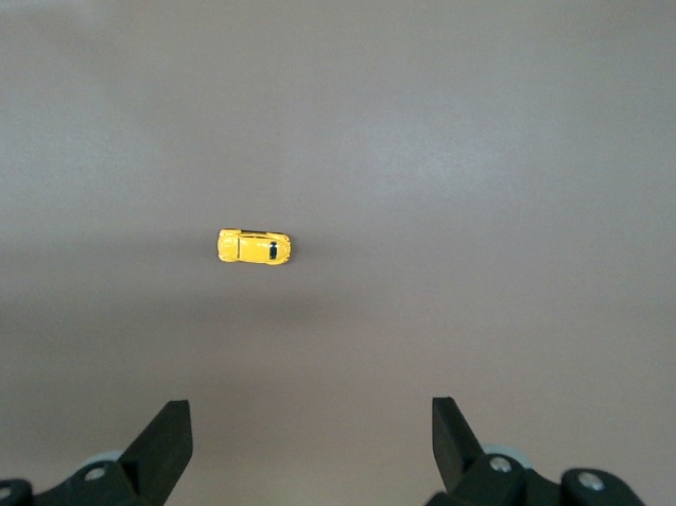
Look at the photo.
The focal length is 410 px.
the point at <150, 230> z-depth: 61.6cm
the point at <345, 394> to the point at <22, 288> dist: 52.7cm
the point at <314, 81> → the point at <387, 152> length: 14.3cm
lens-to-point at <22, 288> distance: 63.4cm
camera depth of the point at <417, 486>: 64.9cm
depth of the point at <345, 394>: 63.1cm
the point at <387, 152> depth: 58.5cm
